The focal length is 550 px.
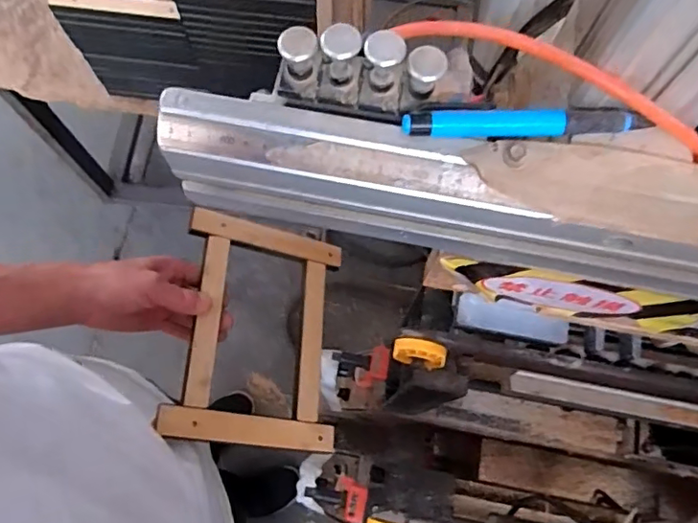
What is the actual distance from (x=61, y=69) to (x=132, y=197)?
1.920ft

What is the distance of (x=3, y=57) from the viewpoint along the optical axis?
1.016 metres

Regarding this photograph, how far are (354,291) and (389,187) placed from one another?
131.8cm

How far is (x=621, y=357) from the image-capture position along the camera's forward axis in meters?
0.507

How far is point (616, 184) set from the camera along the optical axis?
27.3cm

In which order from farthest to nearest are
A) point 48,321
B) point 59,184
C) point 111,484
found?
1. point 59,184
2. point 48,321
3. point 111,484

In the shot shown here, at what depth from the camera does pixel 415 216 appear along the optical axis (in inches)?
12.20

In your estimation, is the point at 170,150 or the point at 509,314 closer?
the point at 170,150

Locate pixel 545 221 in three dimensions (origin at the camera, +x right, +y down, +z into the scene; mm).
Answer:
(101, -20, 287)

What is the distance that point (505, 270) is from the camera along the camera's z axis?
0.362 m

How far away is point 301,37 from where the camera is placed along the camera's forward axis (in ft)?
0.873

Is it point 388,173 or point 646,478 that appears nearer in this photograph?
point 388,173

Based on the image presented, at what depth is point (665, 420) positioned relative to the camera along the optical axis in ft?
2.133

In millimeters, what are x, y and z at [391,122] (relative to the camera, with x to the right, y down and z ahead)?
(22, -72, 285)

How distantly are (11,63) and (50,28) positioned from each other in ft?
0.332

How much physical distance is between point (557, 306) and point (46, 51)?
3.399 ft

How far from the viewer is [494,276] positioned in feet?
1.239

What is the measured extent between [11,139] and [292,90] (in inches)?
86.83

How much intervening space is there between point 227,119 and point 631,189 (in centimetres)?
20.4

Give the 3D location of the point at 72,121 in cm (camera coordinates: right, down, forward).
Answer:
(-84.7, -43.0, 167.0)

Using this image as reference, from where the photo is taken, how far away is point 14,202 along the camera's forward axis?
6.865 ft

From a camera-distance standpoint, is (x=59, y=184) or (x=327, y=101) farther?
(x=59, y=184)

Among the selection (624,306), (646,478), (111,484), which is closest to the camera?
(111,484)
